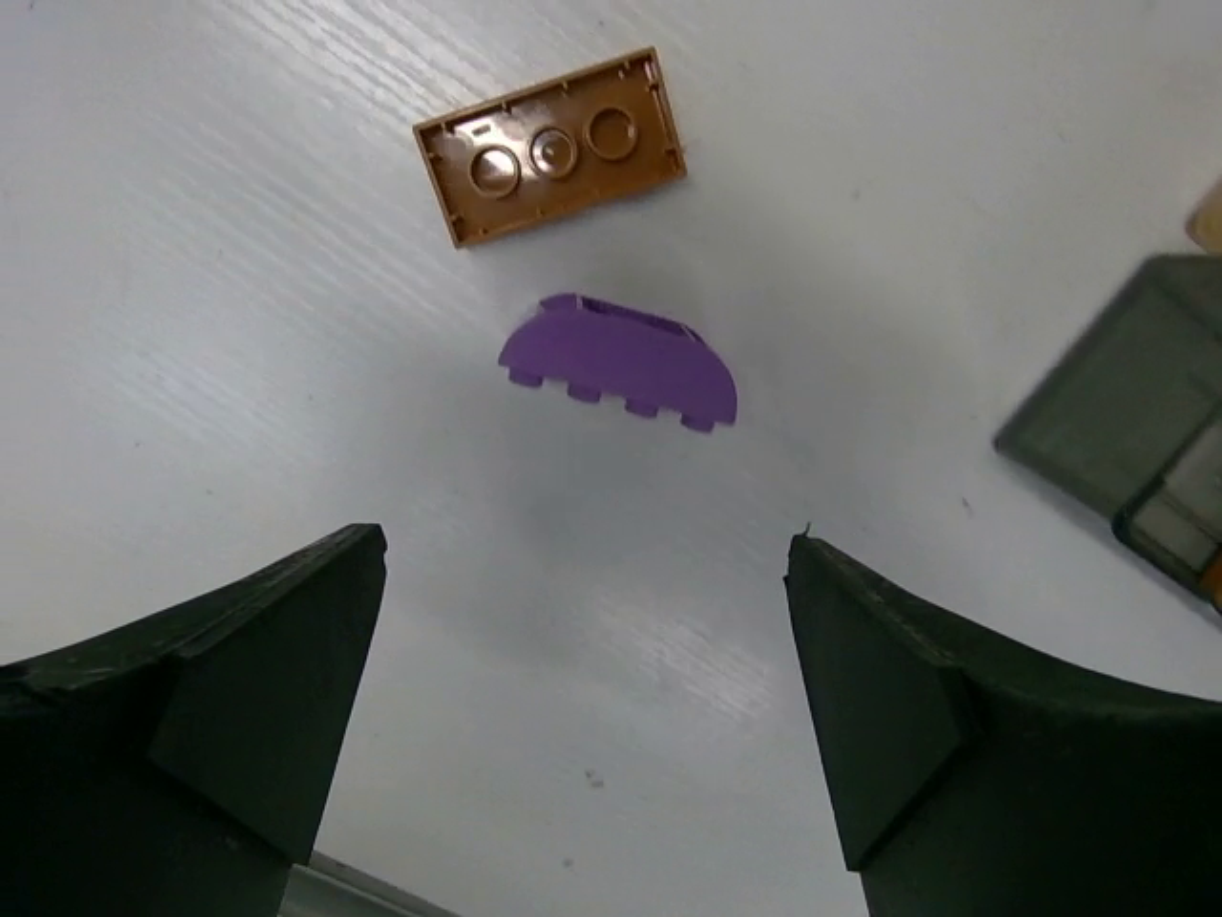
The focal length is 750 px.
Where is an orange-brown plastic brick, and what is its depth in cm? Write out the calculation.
Location: (566, 144)
Endpoints: (436, 189), (671, 110)
Size in the image = √((671 - 436)² + (189 - 110)²) = 248 px
Actual size ≈ 6.4 cm
Distance = focal length × actual size / size in the image = 750 × 6.4 / 248 = 19.4 cm
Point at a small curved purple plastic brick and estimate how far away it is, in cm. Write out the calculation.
Location: (608, 348)
Endpoints: (517, 330), (736, 389)
Size in the image = √((736 - 517)² + (389 - 330)²) = 227 px
Actual size ≈ 5.8 cm
Distance = focal length × actual size / size in the image = 750 × 5.8 / 227 = 19.2 cm
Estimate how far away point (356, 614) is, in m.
0.137
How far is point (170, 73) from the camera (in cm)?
19.1
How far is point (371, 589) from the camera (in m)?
0.146
